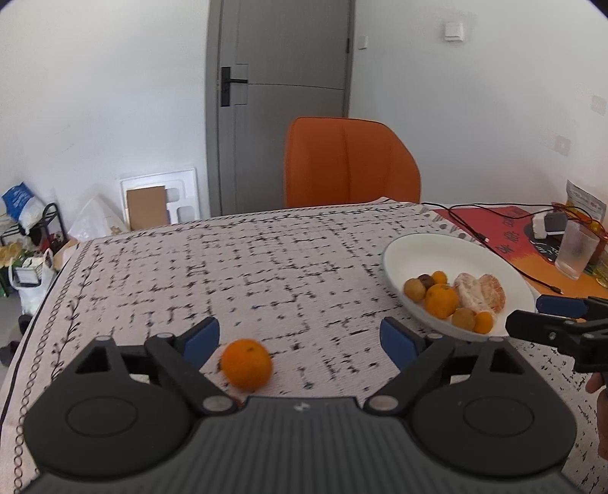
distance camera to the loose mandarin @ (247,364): 19.5 cm
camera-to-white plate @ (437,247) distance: 36.9 cm
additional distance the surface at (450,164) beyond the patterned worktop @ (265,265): 65.6 cm
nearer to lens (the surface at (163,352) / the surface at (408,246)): the surface at (163,352)
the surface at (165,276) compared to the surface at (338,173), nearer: the surface at (165,276)
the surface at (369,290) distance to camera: 31.7 cm
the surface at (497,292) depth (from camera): 28.4 cm
